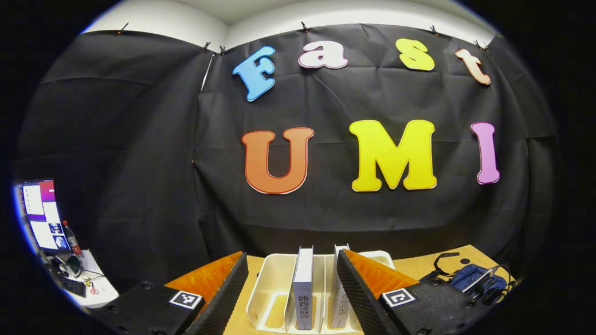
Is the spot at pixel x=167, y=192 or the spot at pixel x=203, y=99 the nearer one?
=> the spot at pixel x=167, y=192
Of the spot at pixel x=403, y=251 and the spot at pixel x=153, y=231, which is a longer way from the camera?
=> the spot at pixel x=403, y=251
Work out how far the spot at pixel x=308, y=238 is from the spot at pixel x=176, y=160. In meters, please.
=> 0.615 metres
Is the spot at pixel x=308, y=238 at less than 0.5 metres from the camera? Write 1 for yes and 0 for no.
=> 0
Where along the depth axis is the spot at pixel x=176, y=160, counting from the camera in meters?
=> 0.603 metres
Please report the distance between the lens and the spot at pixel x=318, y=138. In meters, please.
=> 0.609 metres
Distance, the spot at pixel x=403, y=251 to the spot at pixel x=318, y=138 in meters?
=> 0.587 metres
